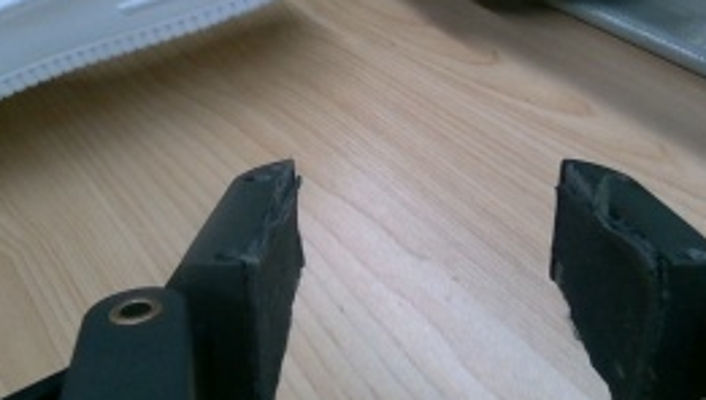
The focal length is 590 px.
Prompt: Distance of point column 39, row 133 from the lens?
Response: It's 29.2cm away.

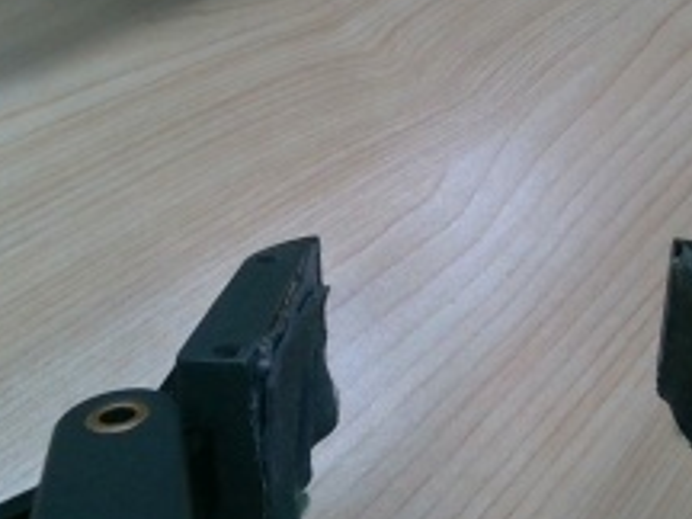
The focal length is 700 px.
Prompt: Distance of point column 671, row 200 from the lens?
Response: It's 20.9cm away.

